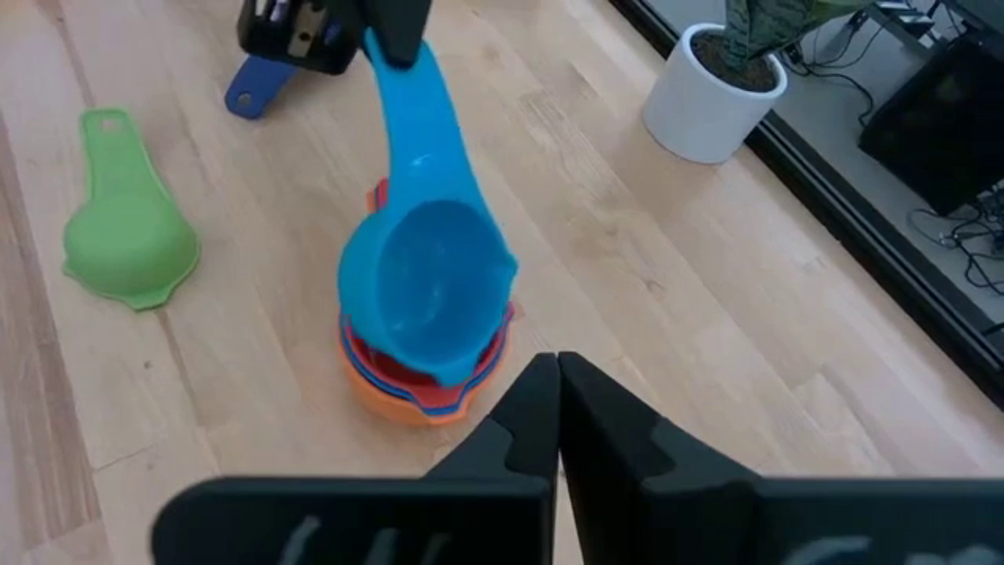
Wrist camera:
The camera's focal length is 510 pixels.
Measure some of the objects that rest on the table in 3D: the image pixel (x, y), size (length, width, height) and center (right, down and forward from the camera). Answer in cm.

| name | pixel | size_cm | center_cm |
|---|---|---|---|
| green measuring cup | [130, 242] | [13.4, 5.8, 2.9] | [-20.8, -5.0, 28.5] |

